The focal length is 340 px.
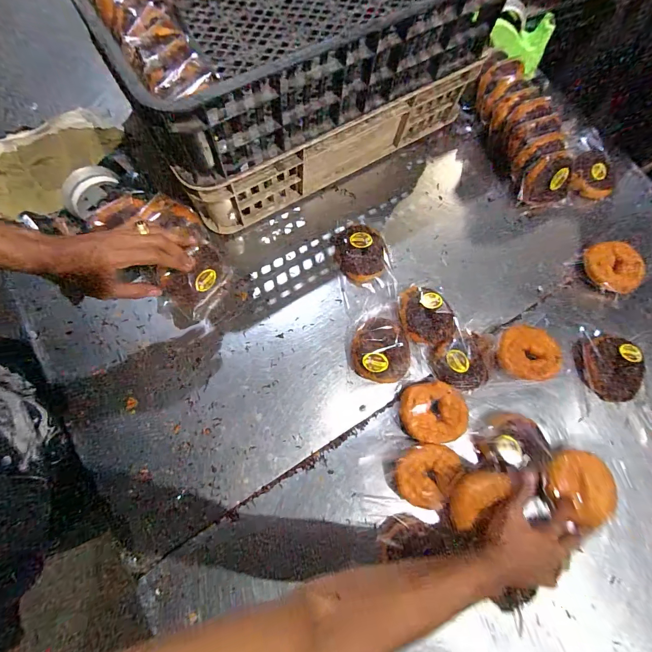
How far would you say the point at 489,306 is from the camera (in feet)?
1.980

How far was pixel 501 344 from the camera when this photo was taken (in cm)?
56.0

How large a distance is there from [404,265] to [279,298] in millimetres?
239

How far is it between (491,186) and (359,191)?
10.42 inches

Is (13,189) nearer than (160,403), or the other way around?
(160,403)

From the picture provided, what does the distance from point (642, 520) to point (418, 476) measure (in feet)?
1.191

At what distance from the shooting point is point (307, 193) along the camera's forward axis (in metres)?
0.644

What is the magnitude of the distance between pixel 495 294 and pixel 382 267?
215 mm

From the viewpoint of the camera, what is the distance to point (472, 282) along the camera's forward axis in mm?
617

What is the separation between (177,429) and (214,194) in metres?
0.371

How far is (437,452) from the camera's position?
498 mm

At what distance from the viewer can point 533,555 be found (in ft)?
1.410

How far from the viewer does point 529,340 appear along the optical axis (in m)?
0.567

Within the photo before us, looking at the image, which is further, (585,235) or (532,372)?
(585,235)

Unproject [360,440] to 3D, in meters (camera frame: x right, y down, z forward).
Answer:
(0.056, 0.184, 0.539)

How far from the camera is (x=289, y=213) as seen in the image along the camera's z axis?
0.649 meters

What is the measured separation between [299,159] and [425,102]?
0.264 m

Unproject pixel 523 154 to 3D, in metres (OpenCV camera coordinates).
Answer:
(0.372, -0.323, 0.634)

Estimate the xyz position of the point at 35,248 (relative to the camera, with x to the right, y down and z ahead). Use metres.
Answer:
(-0.317, -0.085, 0.367)

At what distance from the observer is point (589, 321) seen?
0.597 metres
